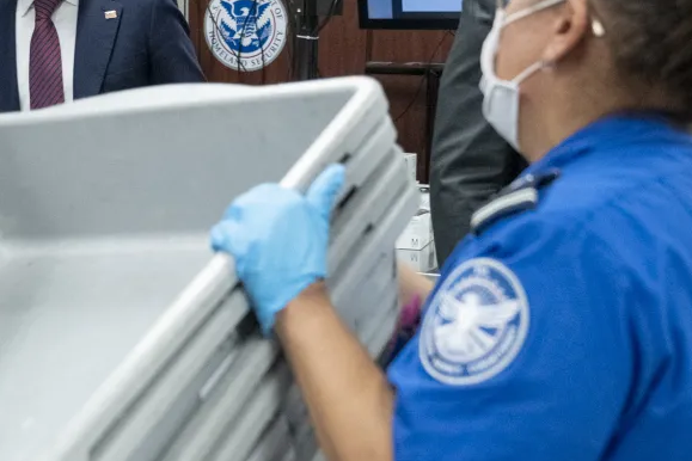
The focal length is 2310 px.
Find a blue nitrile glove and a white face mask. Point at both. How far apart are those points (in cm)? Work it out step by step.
Blue nitrile glove: at (279, 239), depth ≈ 201.3 cm
White face mask: at (507, 87), depth ≈ 217.9 cm
Offset across the image ≈ 26.3 cm
Depth offset = 217.9 - 201.3 = 16.6 cm
Total distance = √(offset across the image² + depth offset²) = √(26.3² + 16.6²) = 31.1 cm
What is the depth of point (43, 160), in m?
2.470
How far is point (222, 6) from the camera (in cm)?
537.0
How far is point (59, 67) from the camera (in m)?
3.812
